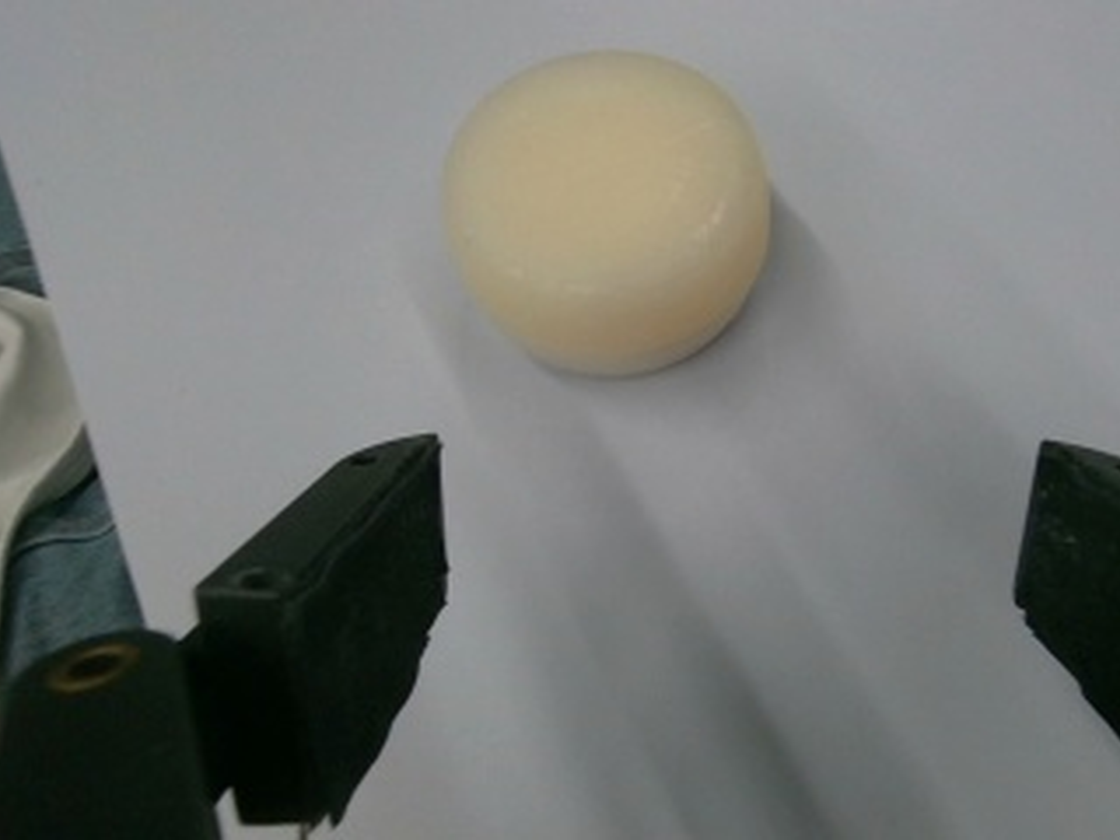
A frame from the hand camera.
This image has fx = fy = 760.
(1) What's the grasp width for the round cream-coloured soap bar?
Options: 6.2 cm | 2.4 cm | 3.8 cm
Solution: 6.2 cm
(2) distance from camera to the round cream-coloured soap bar?
Options: 7.2 cm | 13.7 cm
Solution: 13.7 cm
